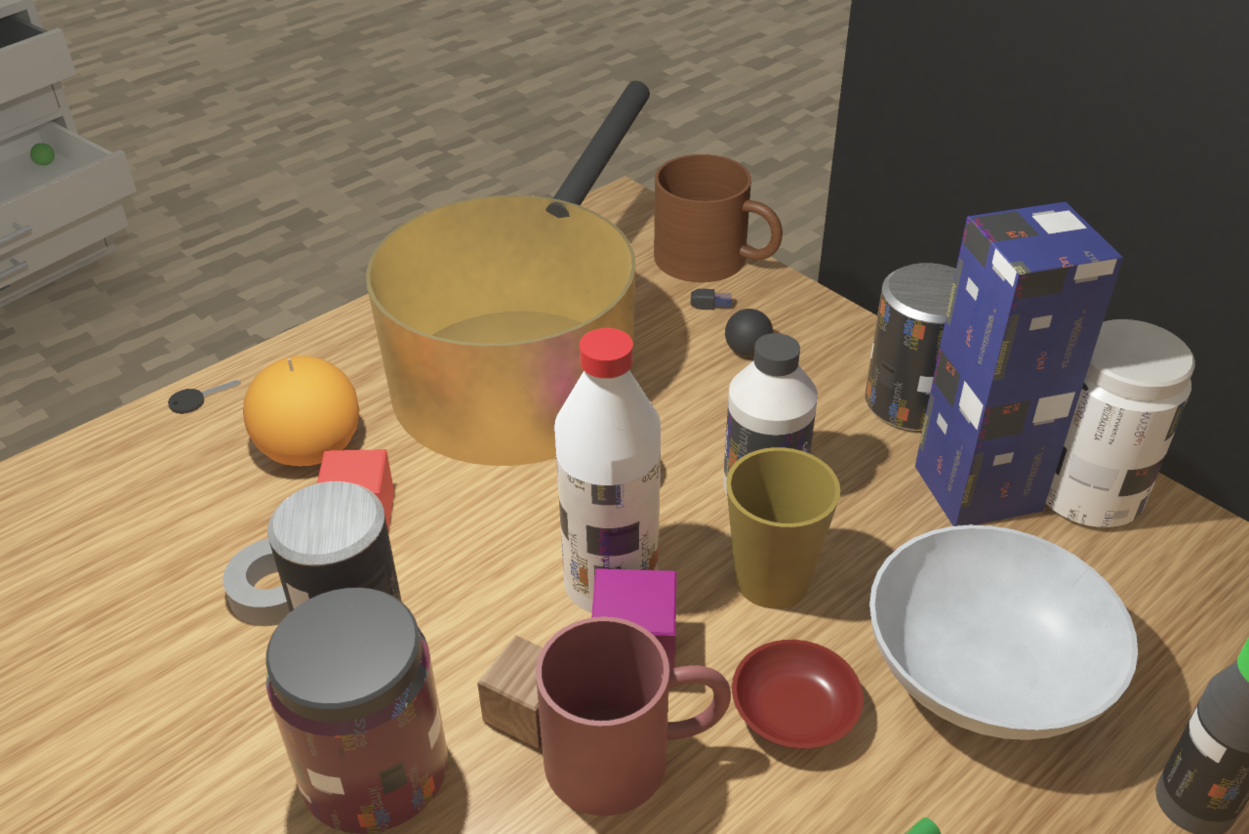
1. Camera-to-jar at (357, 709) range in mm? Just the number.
594
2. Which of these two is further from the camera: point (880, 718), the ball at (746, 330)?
ball at (746, 330)
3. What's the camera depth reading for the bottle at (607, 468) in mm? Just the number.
695
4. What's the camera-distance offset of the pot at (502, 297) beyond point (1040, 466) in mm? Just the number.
205
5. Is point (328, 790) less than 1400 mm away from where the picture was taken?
Yes.
